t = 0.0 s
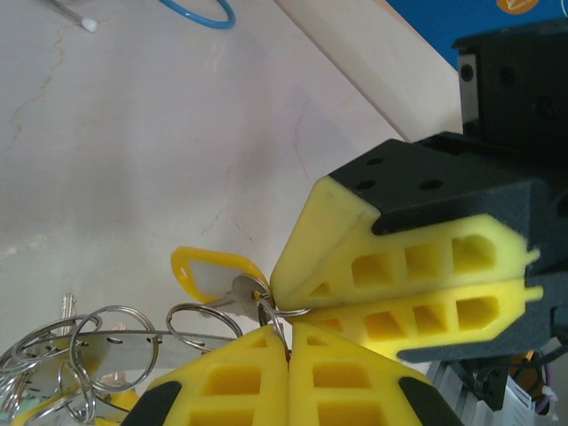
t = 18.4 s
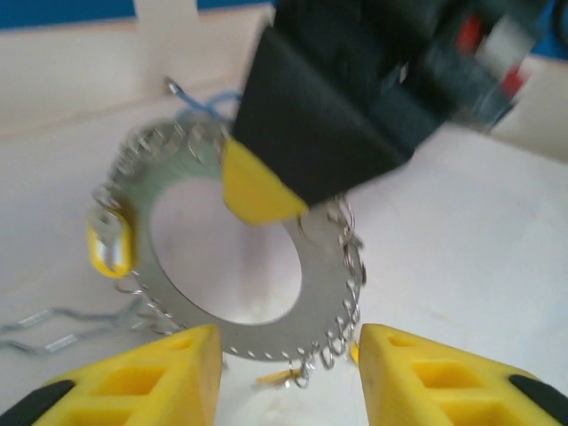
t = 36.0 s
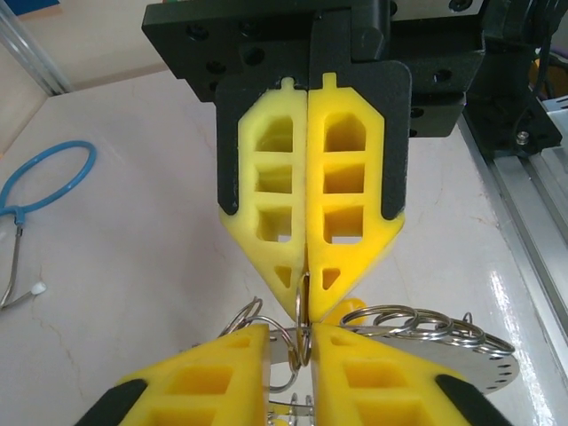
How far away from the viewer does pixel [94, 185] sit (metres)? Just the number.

0.477

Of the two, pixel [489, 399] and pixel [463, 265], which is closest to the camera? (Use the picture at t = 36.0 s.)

pixel [489, 399]

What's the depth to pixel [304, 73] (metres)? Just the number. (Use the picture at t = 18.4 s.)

0.093

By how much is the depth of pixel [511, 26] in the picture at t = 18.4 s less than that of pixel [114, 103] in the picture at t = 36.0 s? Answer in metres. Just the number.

0.541

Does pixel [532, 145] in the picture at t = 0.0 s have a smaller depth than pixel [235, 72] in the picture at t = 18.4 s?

Yep.

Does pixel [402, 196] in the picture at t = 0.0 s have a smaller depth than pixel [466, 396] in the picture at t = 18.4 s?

Nope.

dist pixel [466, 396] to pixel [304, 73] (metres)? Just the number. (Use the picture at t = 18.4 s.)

0.081

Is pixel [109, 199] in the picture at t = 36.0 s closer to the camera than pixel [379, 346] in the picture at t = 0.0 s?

Nope.

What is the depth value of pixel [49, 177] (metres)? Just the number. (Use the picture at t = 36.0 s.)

0.516

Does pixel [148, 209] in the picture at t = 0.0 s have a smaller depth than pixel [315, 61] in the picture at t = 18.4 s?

Nope.

